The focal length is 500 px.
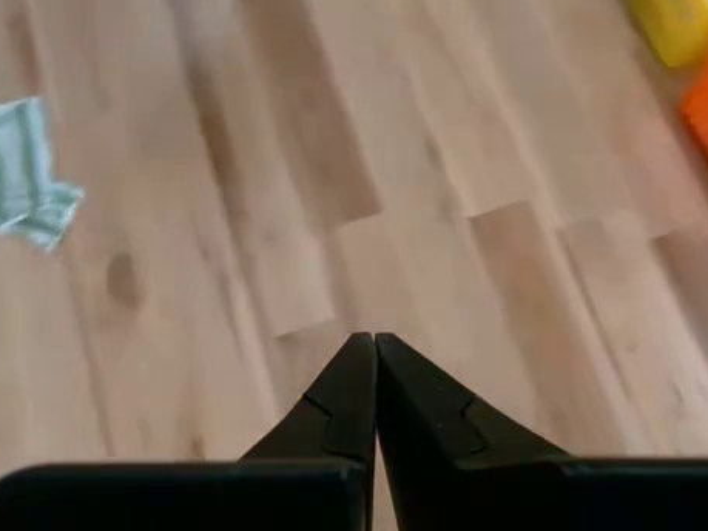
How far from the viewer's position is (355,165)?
0.297 metres

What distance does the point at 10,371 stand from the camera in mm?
266

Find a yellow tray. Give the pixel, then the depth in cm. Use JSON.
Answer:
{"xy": [674, 19], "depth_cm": 28.5}

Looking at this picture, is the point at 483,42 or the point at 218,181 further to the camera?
the point at 483,42

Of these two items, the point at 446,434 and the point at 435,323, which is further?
the point at 435,323

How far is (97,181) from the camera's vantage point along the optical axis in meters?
0.291

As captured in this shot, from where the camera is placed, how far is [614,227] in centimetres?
29.1

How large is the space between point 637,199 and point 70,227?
329 mm

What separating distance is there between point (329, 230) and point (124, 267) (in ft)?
0.392

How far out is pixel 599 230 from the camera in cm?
29.1

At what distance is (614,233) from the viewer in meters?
0.290

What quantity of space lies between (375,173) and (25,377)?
0.227m

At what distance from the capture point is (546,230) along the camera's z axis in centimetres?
29.0

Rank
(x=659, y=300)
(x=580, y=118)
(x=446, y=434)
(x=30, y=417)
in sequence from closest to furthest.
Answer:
1. (x=446, y=434)
2. (x=30, y=417)
3. (x=659, y=300)
4. (x=580, y=118)

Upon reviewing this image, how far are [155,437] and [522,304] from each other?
21.1cm

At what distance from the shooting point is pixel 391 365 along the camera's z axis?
0.088 m

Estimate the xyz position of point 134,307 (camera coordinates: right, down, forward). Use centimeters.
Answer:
(-12.3, 2.4, 27.5)

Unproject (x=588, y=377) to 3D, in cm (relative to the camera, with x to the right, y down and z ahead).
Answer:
(12.4, 5.9, 27.2)
